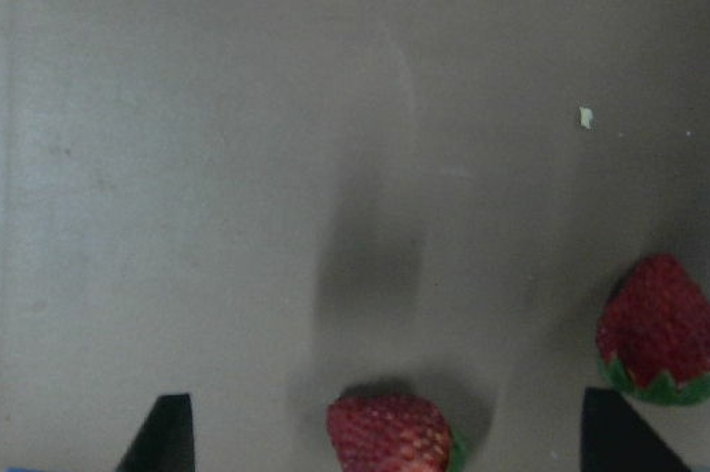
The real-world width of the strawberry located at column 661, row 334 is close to 3.3 cm.
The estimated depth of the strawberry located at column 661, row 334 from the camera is 15.9 cm.
